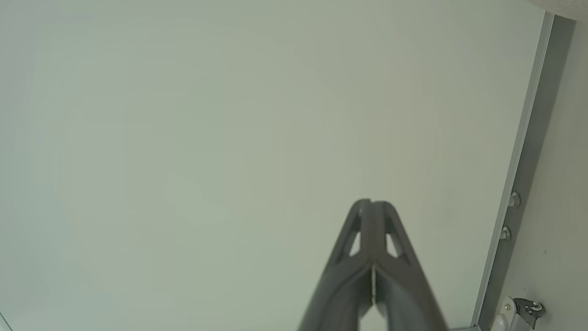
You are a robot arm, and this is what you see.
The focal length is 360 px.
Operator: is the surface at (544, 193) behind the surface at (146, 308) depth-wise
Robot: No
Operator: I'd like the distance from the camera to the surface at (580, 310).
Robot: 55.9 centimetres
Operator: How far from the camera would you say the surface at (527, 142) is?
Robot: 65.1 centimetres
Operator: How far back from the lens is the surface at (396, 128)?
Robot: 67.0 centimetres
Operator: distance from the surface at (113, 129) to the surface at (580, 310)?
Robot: 93.3 centimetres
